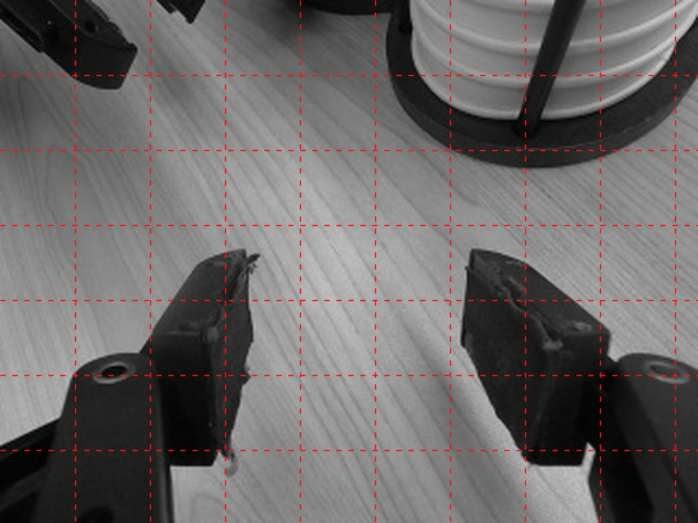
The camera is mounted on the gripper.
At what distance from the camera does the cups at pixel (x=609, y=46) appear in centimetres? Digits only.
12.9
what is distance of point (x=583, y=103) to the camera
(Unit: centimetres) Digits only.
15.2
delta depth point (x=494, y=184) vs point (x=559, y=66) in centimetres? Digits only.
3.9
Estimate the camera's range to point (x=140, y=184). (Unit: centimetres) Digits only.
19.7
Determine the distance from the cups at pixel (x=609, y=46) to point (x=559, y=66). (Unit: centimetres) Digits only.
1.4
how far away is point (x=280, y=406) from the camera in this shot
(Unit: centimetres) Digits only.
15.1
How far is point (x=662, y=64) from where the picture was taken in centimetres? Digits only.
15.2
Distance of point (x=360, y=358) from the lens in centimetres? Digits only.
15.3
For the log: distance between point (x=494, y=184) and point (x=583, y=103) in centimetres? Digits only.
3.6
